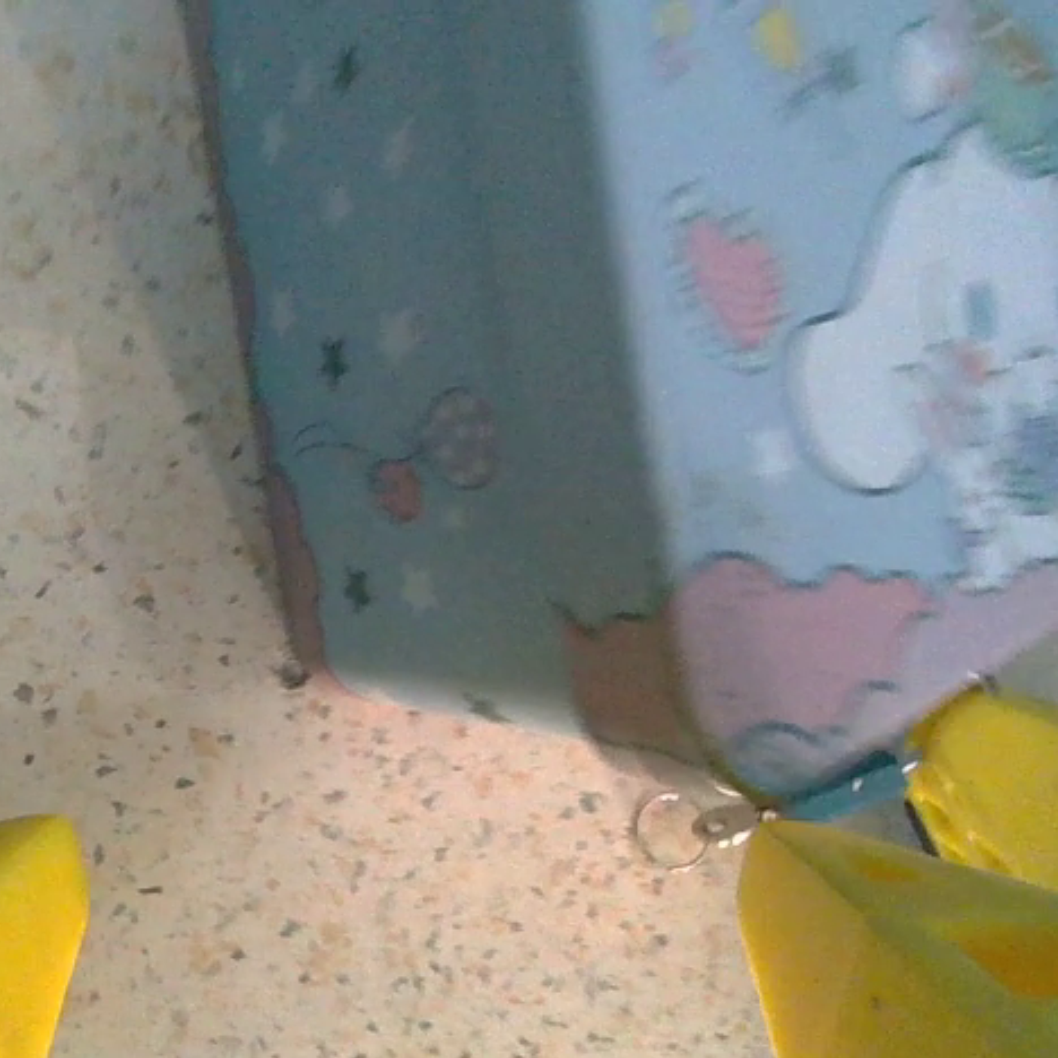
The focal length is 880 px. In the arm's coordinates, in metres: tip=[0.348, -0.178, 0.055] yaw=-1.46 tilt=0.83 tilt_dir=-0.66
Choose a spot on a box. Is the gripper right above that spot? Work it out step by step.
Box: at (444, 340)
Going straight down, the gripper lands at: (222, 794)
Gap right in the image ≈ 0.000 m
Gap up in the image ≈ 0.055 m
Image right, in the arm's axes = (cos(yaw), sin(yaw)) = (cos(-1.46), sin(-1.46)) = (0.111, -0.994)
Image up, in the arm's axes = (-sin(yaw), cos(yaw)) = (0.994, 0.111)
Move = gap right × image right + gap up × image up = 0.000 × (0.111, -0.994) + 0.055 × (0.994, 0.111) = (0.055, 0.006) m
New position = tip + move = (0.348, -0.178) + (0.055, 0.006) = (0.403, -0.172) m
Distance to move = √(0.055² + 0.006²) = 0.055 m
Lined up (within 0.02 m)? 0.055 ≥ 0.02, so no
